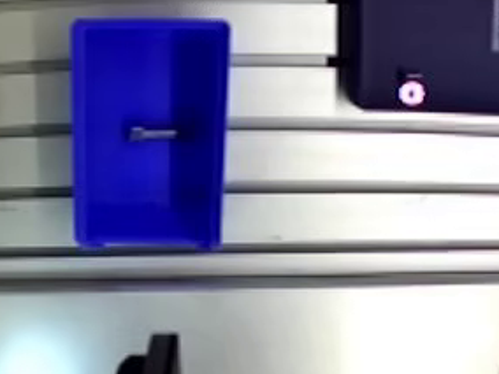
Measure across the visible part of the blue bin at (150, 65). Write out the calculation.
True size ≈ 10.1 cm
Opposite edges: (72, 133), (225, 133)
Size in the image = 225 − 72 = 153 px
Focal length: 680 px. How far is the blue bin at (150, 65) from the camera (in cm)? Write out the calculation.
Depth = focal length × true size / size in the image = 680 × 10.1 / 153 = 44.9 cm
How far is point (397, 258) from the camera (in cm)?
55.4
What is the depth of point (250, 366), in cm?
57.0
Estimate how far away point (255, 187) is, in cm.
53.1
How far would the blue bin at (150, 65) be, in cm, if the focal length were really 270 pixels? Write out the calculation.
Depth = focal length × true size / size in the image = 270 × 10.1 / 153 = 17.8 cm
